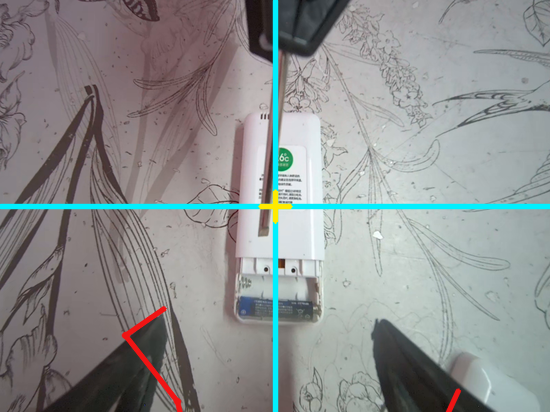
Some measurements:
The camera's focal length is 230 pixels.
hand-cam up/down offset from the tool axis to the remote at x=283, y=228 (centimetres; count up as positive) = 1.2
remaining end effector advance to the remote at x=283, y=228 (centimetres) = 5.6
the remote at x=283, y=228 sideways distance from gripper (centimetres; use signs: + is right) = 1.1
